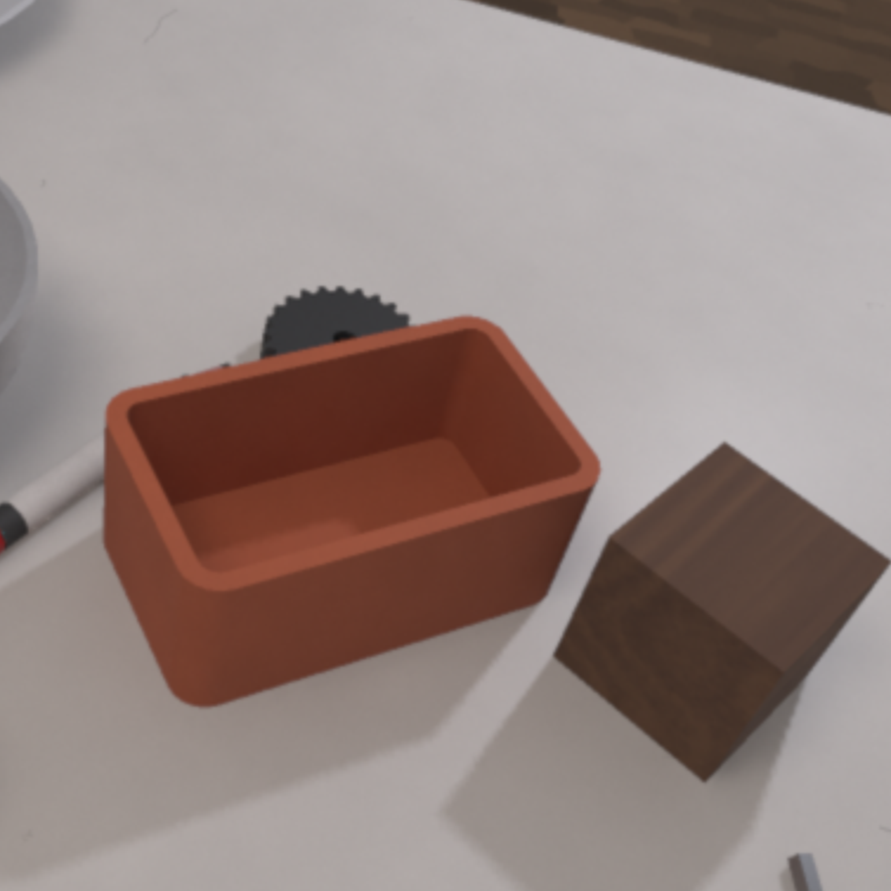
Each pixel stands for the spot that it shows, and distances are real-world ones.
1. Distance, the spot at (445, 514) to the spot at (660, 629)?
56 mm
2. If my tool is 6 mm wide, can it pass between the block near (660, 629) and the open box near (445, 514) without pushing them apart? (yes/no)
yes
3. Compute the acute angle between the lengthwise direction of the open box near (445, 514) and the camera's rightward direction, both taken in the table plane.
29 degrees
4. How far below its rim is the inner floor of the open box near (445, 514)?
41 mm
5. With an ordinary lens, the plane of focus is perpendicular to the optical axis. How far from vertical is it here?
45 degrees
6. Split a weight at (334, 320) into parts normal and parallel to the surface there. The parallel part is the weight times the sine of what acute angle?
2 degrees
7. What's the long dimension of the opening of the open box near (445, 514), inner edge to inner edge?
97 mm
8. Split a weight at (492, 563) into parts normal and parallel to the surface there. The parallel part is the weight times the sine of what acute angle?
90 degrees
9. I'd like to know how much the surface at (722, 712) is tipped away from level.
90 degrees
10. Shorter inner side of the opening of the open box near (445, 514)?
53 mm
